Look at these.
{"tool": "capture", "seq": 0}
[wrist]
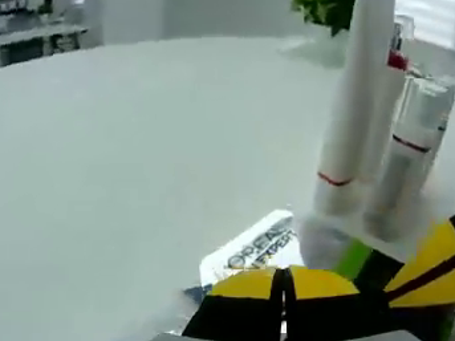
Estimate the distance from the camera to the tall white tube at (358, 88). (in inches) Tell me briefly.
That's 6.5 inches.

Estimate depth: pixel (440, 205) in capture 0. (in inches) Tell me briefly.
Its depth is about 9.0 inches.

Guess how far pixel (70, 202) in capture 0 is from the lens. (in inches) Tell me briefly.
8.5 inches, roughly.

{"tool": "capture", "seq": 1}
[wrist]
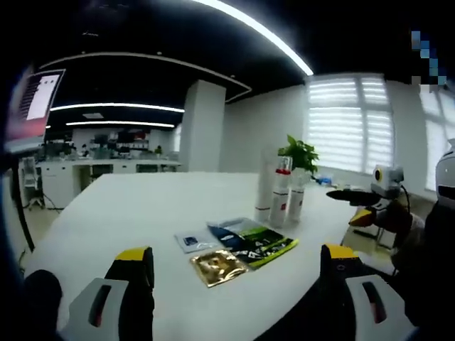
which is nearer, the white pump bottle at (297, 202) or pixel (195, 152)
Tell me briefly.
The closer one is the white pump bottle at (297, 202).

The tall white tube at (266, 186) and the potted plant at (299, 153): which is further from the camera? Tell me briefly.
It's the potted plant.

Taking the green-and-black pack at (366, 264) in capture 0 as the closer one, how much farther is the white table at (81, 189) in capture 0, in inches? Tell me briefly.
About 2.3 inches further away.

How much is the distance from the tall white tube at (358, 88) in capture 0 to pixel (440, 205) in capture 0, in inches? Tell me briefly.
My estimate is 6.9 inches.

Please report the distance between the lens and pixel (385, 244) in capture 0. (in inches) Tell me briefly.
Depth: 7.5 inches.

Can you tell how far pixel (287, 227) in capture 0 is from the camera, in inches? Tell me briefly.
The depth is 8.2 inches.

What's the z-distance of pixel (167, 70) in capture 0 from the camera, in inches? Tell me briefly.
Somewhere near 23.4 inches.

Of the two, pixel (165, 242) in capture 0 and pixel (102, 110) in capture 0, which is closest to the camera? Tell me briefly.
Going with pixel (165, 242) in capture 0.

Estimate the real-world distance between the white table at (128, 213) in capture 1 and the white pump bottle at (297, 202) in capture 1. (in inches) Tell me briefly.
Straight line: 17.0 inches.

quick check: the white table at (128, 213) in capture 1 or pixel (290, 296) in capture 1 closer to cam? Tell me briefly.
The nearer one is pixel (290, 296) in capture 1.

